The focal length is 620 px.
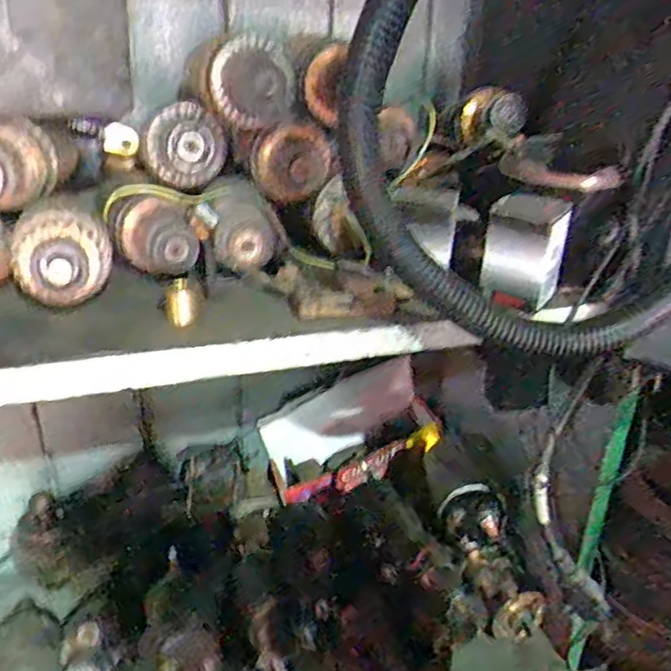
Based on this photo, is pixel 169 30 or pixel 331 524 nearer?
pixel 169 30

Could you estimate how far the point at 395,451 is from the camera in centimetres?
63.2

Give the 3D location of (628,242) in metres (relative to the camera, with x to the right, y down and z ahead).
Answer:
(0.175, -0.056, 0.372)

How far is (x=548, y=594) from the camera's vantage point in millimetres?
517

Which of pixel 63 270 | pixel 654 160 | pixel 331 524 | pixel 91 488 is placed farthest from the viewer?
pixel 91 488

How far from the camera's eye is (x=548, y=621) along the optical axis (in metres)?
0.52

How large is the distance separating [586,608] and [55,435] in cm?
49.4

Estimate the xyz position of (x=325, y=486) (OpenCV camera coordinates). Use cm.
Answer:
(-1.0, 15.1, 62.3)

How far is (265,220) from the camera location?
372mm

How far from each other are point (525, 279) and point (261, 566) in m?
0.33

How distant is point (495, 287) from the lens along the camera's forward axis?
1.172 feet

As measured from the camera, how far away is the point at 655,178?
1.141ft

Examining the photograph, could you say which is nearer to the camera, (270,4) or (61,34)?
(61,34)

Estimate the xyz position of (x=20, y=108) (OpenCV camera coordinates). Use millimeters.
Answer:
(-177, -127, 350)

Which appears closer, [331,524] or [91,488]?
[331,524]

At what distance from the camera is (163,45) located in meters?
0.48

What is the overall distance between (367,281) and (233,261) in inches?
3.17

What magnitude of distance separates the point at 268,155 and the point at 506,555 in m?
0.36

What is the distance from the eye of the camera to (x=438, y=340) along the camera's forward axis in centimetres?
34.3

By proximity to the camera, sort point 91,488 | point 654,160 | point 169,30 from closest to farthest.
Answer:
point 654,160, point 169,30, point 91,488

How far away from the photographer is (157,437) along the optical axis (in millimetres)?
613

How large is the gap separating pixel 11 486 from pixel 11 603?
10.2cm

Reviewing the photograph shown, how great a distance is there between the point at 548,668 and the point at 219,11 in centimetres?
59.6
